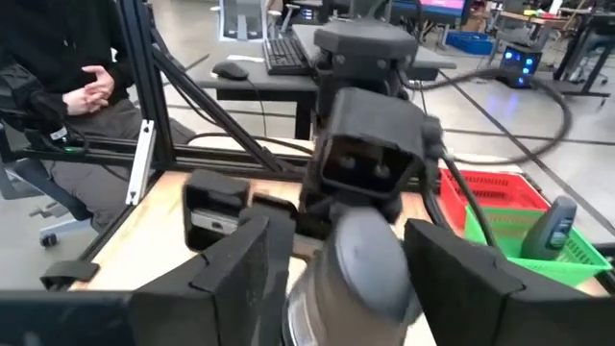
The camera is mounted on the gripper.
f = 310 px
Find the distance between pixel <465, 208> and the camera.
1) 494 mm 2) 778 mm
1
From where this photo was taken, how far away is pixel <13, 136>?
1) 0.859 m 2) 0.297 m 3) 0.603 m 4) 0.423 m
3
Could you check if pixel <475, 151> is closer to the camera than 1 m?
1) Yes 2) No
2
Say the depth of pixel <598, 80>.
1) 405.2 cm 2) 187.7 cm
1
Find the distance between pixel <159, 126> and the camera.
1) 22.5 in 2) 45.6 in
1
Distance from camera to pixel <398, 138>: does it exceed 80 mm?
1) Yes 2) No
1
